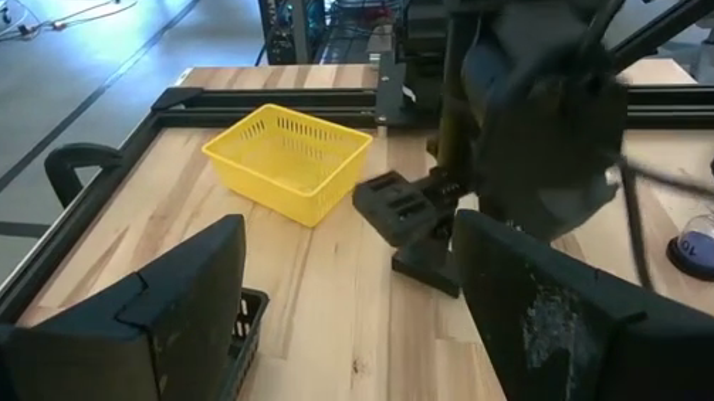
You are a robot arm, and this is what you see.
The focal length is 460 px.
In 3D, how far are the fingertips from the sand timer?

about 40.4 centimetres

